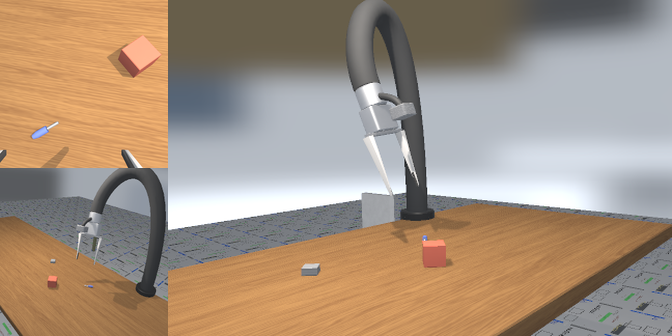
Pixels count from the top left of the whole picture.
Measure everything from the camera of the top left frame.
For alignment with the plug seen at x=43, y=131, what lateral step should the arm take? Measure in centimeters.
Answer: left: 3.6 centimeters
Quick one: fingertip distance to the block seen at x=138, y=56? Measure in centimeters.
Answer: around 15.4 centimeters
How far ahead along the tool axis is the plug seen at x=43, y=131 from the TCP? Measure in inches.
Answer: around 4.0 inches
